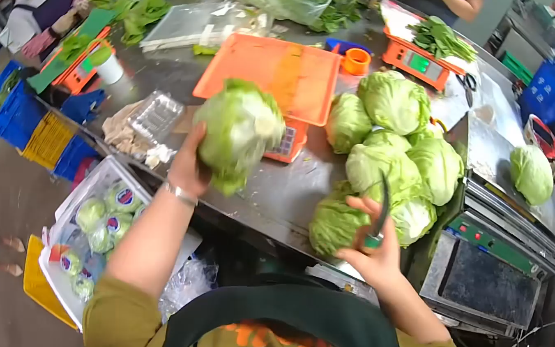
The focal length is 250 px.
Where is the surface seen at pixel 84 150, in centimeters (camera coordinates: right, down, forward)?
(-128.8, -16.9, 131.9)

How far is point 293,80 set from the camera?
0.561 metres

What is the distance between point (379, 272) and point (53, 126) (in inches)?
66.03

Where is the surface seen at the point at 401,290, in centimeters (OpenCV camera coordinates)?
(17.4, 15.9, 29.2)

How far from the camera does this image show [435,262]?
41.1 cm

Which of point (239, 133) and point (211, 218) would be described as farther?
point (211, 218)

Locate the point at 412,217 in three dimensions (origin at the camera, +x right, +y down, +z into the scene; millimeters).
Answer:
(268, 85, 441)

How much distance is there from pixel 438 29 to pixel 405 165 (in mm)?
590

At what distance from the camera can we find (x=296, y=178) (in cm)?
59.2

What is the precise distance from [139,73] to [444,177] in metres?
0.939

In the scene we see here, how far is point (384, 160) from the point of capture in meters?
0.395

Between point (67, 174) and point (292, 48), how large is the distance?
157.3cm

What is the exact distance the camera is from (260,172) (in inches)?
23.22

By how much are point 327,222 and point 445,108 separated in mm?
630

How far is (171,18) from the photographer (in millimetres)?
798

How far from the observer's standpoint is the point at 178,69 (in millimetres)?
725

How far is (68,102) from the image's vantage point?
62.0 cm

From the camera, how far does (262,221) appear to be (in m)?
0.546

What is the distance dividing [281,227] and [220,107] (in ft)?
1.022
